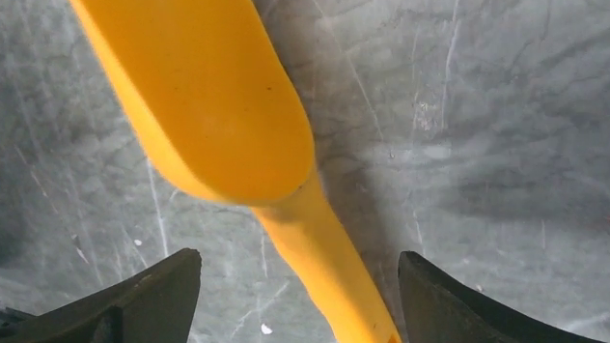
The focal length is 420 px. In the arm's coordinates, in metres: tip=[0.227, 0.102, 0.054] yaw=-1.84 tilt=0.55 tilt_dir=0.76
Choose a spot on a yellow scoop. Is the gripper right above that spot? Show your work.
Yellow scoop: at (174, 26)
Going straight down, the gripper lands at: (319, 231)
Gap right in the image ≈ -0.038 m
Gap up in the image ≈ 0.075 m
Image right, in the arm's axes = (cos(yaw), sin(yaw)) = (cos(-1.84), sin(-1.84)) = (-0.266, -0.964)
Image up, in the arm's axes = (-sin(yaw), cos(yaw)) = (0.964, -0.266)
Move = gap right × image right + gap up × image up = -0.038 × (-0.266, -0.964) + 0.075 × (0.964, -0.266) = (0.082, 0.017) m
Goal = tip + move = (0.227, 0.102) + (0.082, 0.017) = (0.309, 0.119) m
Length of the move = √(0.082² + 0.017²) = 0.084 m
Lined up (within 0.02 m)? 0.084 ≥ 0.02, so no
